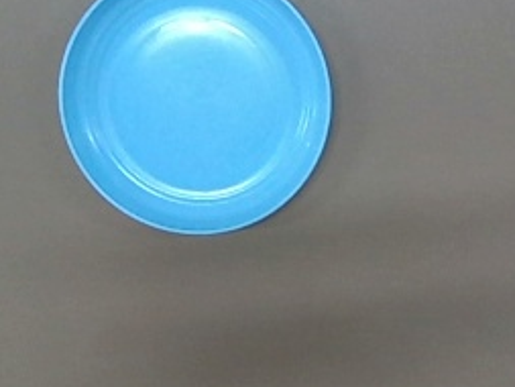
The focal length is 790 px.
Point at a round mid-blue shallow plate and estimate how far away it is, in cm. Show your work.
Pixel: (194, 70)
Endpoints: (60, 97), (330, 97)
Size in the image = 330 − 60 = 270 px
Real size ≈ 19.7 cm
Depth = focal length × real size ÷ size in the image = 790 × 19.7 ÷ 270 = 57.6 cm
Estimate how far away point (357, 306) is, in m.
0.628
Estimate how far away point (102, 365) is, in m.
0.636
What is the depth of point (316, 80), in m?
0.576
